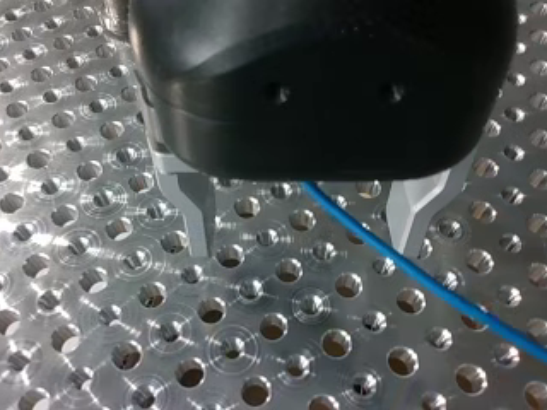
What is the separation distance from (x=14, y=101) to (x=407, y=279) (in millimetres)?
167

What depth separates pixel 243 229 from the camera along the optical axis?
0.181m

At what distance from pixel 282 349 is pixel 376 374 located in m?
0.029

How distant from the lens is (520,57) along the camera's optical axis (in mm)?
228

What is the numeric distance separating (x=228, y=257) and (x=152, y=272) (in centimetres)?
2.6

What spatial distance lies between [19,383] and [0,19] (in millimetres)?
168

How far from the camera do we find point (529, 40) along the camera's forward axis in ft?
0.769

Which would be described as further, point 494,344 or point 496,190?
point 496,190

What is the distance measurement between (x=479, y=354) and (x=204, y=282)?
8.9 cm

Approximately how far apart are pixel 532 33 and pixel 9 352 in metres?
0.245

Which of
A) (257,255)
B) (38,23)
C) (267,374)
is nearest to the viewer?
(267,374)

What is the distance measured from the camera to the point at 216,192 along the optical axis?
0.189 m

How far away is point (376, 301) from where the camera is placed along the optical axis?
0.549ft

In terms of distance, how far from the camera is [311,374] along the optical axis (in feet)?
0.507

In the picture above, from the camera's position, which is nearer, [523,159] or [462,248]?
[462,248]

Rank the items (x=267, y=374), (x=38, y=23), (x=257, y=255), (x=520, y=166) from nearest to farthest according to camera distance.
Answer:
(x=267, y=374)
(x=257, y=255)
(x=520, y=166)
(x=38, y=23)

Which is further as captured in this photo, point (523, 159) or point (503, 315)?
point (523, 159)

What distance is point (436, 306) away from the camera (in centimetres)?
16.7

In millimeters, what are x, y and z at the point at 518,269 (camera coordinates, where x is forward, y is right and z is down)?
(175, 82, 21)

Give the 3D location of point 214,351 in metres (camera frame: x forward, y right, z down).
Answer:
(0.158, -0.018, 0.045)

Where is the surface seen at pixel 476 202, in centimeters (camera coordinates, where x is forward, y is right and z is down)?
(18.9, 7.3, -0.1)

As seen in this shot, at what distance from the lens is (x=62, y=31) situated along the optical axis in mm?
233

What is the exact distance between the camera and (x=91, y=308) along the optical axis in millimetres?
164
